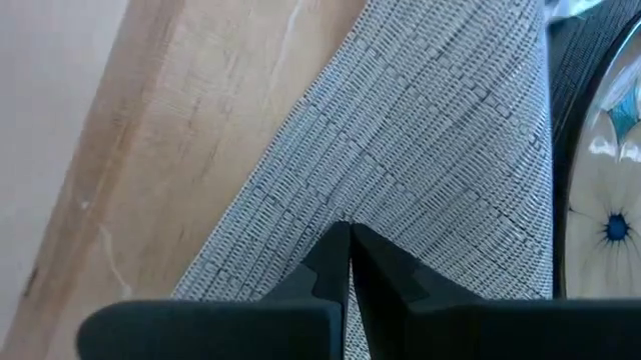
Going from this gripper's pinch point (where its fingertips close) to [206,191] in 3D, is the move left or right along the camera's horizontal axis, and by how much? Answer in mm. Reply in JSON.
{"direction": "left", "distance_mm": 37}

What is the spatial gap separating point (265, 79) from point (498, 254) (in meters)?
0.09

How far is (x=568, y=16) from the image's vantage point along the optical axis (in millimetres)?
115

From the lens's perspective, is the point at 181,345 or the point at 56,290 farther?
the point at 56,290

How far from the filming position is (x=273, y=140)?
83mm

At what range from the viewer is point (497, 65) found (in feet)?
0.33

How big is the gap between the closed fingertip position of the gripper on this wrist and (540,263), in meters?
0.07

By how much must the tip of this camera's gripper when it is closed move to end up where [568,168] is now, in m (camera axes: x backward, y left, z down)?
(-0.015, -0.085, -0.025)

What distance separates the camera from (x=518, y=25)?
9.9 centimetres

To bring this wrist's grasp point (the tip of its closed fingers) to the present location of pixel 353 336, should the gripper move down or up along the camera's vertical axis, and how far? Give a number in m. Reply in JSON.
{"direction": "down", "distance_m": 0.027}

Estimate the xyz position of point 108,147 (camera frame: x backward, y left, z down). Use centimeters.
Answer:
(-6.5, 4.3, -0.7)

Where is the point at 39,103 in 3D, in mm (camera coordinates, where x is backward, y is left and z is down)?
(-57, 51, -14)

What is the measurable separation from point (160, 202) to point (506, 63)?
10.5 cm

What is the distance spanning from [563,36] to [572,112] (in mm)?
28

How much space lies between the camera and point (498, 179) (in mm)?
104

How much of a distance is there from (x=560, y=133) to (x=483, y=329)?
0.12 meters

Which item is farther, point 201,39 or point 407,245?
point 407,245

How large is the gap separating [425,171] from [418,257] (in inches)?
1.12

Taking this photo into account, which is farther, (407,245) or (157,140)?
(407,245)

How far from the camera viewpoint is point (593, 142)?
0.12 m

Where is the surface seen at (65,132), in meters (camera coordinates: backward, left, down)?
(-0.060, 0.049, -0.010)

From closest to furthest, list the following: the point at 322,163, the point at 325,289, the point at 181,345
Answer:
the point at 181,345
the point at 325,289
the point at 322,163

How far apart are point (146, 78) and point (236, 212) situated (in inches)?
1.40

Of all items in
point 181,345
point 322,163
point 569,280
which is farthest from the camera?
point 569,280

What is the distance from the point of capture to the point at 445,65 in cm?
9.7

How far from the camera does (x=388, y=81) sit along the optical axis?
0.10 meters

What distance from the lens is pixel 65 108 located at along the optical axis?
60 mm
